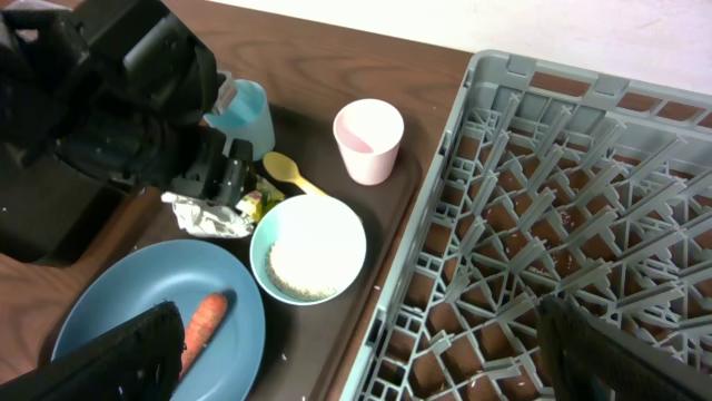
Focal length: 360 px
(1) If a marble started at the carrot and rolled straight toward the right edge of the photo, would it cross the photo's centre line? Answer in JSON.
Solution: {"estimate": "yes"}
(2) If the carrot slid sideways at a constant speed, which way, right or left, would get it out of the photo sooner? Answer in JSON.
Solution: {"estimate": "left"}
